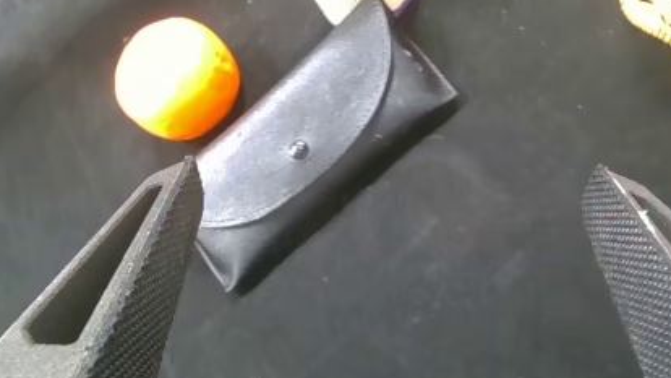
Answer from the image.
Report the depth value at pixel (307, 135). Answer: 27.2 cm
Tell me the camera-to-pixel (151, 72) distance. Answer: 31.7 cm
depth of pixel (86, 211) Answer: 37.3 cm
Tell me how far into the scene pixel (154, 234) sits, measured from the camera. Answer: 11.5 cm
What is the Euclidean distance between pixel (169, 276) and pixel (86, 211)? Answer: 28.7 cm
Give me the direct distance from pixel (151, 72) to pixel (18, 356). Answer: 25.5 cm
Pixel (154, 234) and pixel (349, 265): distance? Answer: 16.0 cm
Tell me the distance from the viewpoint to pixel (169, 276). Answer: 12.0 cm
